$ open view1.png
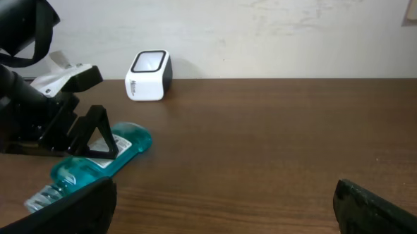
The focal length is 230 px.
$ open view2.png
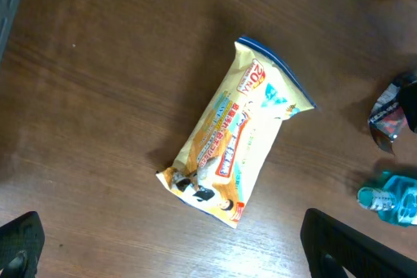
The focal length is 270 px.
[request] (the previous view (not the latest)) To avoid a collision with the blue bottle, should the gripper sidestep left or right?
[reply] Right
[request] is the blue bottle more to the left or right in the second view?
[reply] Right
